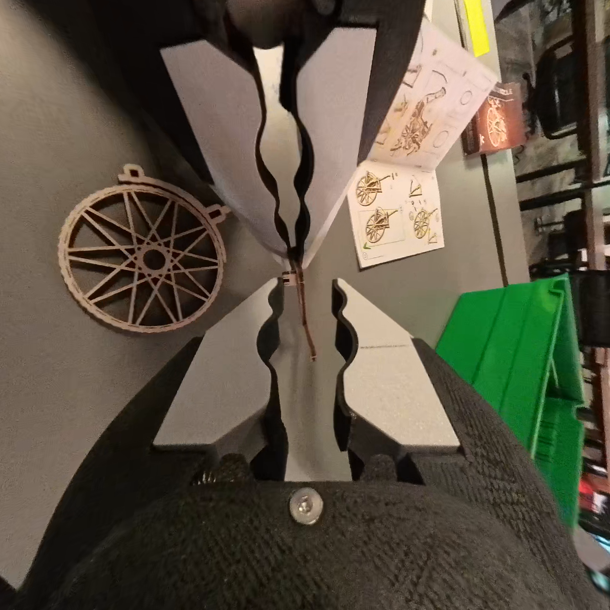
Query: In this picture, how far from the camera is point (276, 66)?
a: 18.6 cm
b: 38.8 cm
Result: a: 18.6 cm
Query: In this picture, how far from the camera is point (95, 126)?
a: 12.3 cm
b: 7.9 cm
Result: a: 12.3 cm
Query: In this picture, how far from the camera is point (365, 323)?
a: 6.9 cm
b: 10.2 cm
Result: b: 10.2 cm
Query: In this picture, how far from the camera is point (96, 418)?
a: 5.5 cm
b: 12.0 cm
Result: b: 12.0 cm
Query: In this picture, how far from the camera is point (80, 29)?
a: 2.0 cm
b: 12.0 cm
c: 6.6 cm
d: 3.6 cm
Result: b: 12.0 cm
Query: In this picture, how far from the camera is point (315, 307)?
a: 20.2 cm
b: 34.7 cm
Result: a: 20.2 cm
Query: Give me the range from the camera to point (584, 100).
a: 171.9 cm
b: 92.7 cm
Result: a: 171.9 cm
